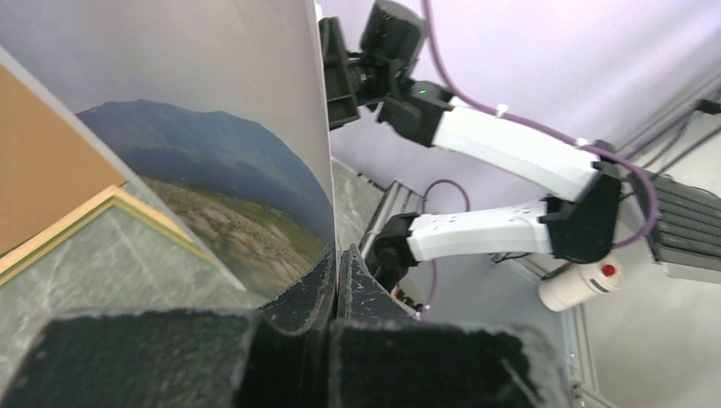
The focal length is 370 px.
Query: Could you tell me how far apart the spot at (377, 276) and the spot at (73, 215) really are in cm?
Result: roughly 45.3 cm
Query: How much farther from the viewer is the spot at (73, 215) than the spot at (252, 341) in cm?
Result: roughly 46.3 cm
Query: Tell me how far into the scene the spot at (377, 276) sits, measured from the camera. In cm, please.
Result: roughly 62.3 cm
Query: Measure the straight-line distance from the spot at (605, 238) to the spot at (527, 259). In cm, please.
Result: roughly 50.6 cm
Query: I need to know: is the spot at (605, 238) nearer the camera than the spot at (638, 336) is?
Result: yes
